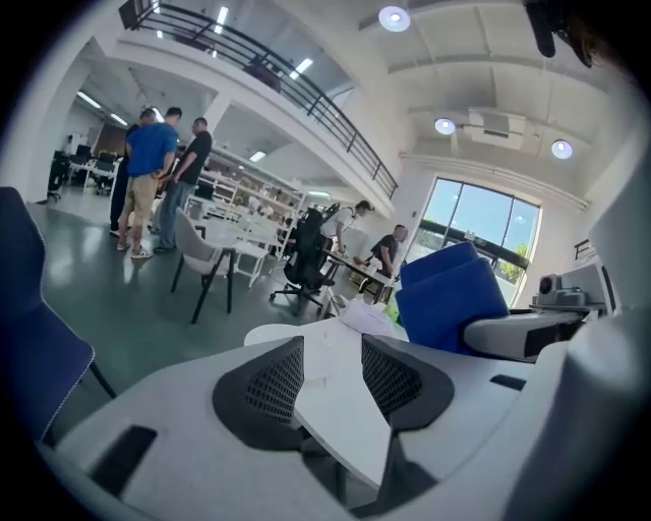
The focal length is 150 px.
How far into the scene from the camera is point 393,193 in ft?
16.830

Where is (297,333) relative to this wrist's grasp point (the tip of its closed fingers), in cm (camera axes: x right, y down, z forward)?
(-7.9, 10.2, 19.6)

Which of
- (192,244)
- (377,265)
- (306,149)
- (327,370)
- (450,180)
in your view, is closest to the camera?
(327,370)

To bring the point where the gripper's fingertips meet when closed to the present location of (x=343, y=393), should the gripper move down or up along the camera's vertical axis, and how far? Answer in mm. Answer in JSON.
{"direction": "down", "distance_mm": 173}

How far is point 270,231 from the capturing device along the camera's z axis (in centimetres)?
208.5

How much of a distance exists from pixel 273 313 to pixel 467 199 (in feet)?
19.167

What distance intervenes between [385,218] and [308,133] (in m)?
3.744

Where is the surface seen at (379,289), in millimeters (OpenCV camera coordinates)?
(568, 343, 1734)

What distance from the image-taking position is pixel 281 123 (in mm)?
2052

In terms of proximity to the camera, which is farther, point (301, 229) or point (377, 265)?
point (377, 265)

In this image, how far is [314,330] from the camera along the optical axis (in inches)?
14.24

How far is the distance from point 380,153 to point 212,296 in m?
5.342

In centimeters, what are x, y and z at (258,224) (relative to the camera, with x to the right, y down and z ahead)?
(-101.8, -50.5, 203.2)

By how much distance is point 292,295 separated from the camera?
6.662ft

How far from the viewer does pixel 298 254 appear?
1.650 meters

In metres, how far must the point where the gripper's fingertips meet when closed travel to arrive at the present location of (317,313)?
1.844

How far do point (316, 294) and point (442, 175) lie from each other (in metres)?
5.533

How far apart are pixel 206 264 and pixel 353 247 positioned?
5.197 meters

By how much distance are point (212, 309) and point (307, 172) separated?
4458 millimetres

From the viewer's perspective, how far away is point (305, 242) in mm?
1607

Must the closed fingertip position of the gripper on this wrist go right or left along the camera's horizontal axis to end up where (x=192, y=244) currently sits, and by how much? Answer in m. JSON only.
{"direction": "left", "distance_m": 0.838}

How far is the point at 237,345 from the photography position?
939 millimetres

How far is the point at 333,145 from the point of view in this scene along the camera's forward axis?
274.6 centimetres

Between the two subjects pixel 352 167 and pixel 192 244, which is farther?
pixel 352 167

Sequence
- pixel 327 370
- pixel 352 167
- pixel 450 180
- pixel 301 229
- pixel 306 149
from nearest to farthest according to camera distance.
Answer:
pixel 327 370 → pixel 301 229 → pixel 306 149 → pixel 352 167 → pixel 450 180

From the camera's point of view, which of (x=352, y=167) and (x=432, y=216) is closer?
(x=352, y=167)

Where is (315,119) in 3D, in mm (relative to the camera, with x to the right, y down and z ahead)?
(-329, -3041, 2645)
